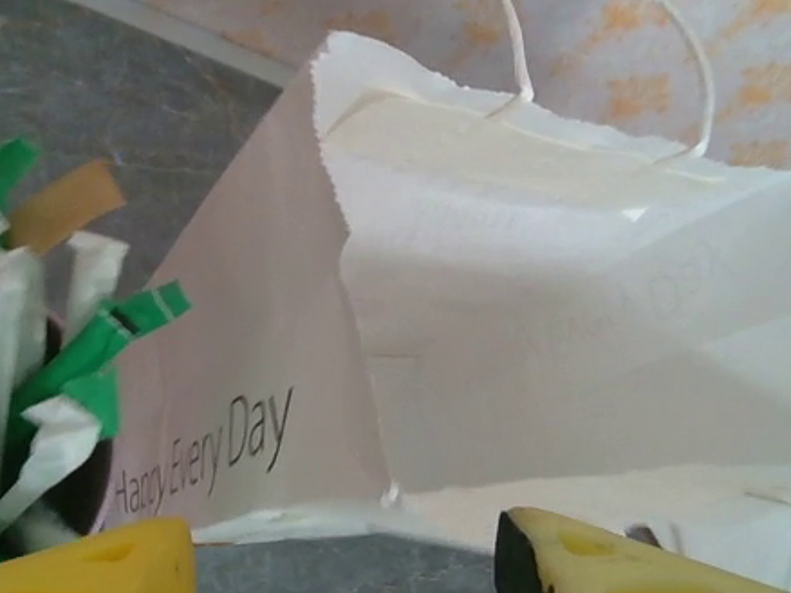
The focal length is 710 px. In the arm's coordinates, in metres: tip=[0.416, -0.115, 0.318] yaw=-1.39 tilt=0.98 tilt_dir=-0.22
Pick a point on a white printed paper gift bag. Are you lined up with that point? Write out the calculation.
White printed paper gift bag: pixel (580, 319)
Where the gripper would land if it went straight down: (27, 586)
Gap right in the picture: about 0.212 m
Gap up in the picture: about 0.118 m
Picture right, in the arm's axes = (cos(yaw), sin(yaw)) = (cos(-1.39), sin(-1.39)) = (0.180, -0.984)
Picture up, in the arm's axes = (-sin(yaw), cos(yaw)) = (0.984, 0.180)
Move = gap right * picture right + gap up * picture up = 0.212 * (0.180, -0.984) + 0.118 * (0.984, 0.180) = (0.154, -0.187) m
Goal = tip + move = (0.416, -0.115) + (0.154, -0.187) = (0.570, -0.302) m
Distance to move = sqrt(0.154^2 + (-0.187)^2) = 0.242 m
Lined up (within 0.02 m)? 0.242 >= 0.02, so no
